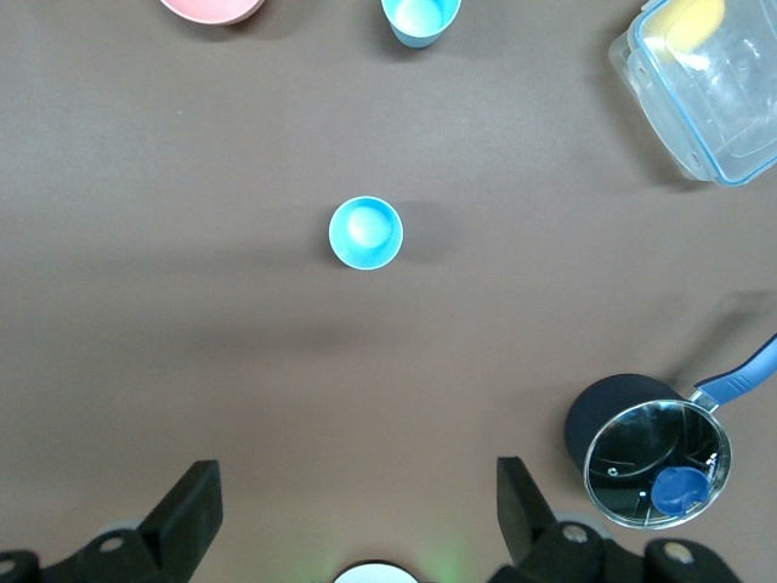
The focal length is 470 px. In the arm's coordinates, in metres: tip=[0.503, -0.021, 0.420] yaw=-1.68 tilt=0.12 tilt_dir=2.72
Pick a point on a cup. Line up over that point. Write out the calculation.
Cup: pixel (366, 227)
Where the gripper would land: (391, 263)
Offset right in the picture: about -0.030 m
Offset up in the picture: about 0.046 m
Picture right, in the arm's axes = (cos(yaw), sin(yaw)) = (cos(-1.68), sin(-1.68)) = (-0.109, -0.994)
Picture up, in the arm's axes = (-sin(yaw), cos(yaw)) = (0.994, -0.109)
Move = offset right * picture right + offset up * picture up = -0.030 * (-0.109, -0.994) + 0.046 * (0.994, -0.109) = (0.049, 0.025) m
Goal = tip + move = (0.503, -0.021) + (0.049, 0.025) = (0.552, 0.004) m
Distance to move = sqrt(0.049^2 + 0.025^2) = 0.055 m
Lined up before the move (within 0.02 m)? 0.055 >= 0.02, so no
